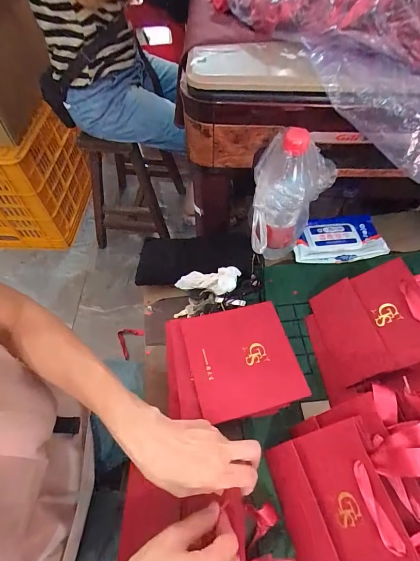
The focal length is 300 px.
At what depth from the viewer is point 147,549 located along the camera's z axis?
0.902 ft

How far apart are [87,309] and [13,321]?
2.457 ft

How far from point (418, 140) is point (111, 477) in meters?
0.640

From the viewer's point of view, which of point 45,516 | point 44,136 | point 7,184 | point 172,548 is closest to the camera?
point 172,548

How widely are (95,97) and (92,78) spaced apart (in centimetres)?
4.1

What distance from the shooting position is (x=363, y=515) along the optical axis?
0.905 feet

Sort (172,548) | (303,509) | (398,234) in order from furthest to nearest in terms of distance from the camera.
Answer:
(398,234), (303,509), (172,548)

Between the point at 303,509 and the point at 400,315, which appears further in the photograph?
the point at 400,315

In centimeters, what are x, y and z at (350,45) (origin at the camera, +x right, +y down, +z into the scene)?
(17.3, -28.9, 37.4)

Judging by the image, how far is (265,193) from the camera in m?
0.422

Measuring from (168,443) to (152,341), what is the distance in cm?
18.6

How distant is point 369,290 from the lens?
422 millimetres

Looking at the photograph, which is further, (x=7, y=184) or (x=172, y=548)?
(x=7, y=184)

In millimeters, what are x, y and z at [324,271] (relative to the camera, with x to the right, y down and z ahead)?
(200, -15, 530)

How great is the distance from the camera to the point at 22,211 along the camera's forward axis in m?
1.011

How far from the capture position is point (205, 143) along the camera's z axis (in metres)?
0.428

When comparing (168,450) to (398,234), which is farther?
(398,234)

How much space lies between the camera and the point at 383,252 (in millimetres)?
533

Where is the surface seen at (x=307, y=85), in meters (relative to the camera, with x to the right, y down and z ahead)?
(0.119, -0.236, 0.368)

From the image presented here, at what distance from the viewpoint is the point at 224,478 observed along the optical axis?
0.984 ft

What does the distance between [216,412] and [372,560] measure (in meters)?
0.188

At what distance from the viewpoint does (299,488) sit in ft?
1.067

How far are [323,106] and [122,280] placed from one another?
0.819 m
